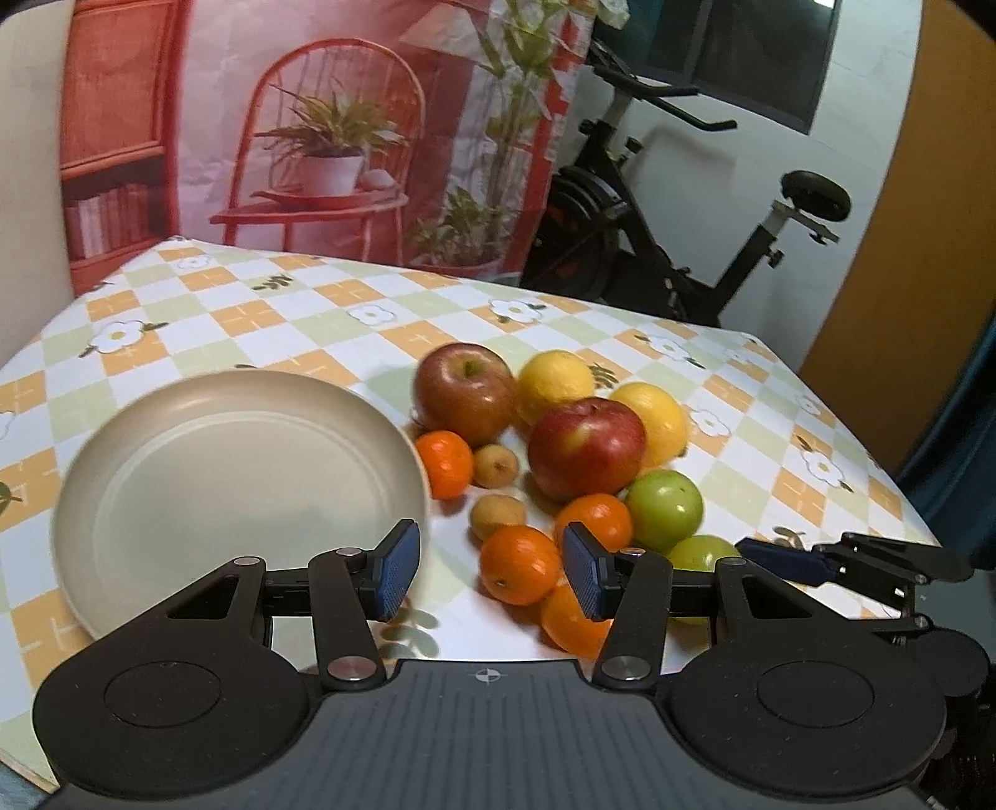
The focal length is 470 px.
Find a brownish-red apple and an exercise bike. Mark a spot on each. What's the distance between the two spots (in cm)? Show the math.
Brownish-red apple: pixel (465, 386), depth: about 26.0 cm
Exercise bike: pixel (576, 254), depth: about 138.5 cm
Gap across the image: about 57.9 cm
Depth gap = 138.5 - 26.0 = 112.5 cm
Distance = sqrt(gap across the image^2 + depth gap^2) = sqrt(57.9^2 + 112.5^2) = 126.5 cm
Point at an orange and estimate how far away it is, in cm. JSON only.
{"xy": [520, 561], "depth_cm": 19.4}
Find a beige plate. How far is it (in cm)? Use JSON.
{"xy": [281, 468], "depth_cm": 23.8}
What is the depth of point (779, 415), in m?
0.44
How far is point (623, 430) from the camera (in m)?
0.24
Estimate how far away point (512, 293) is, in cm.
52.7
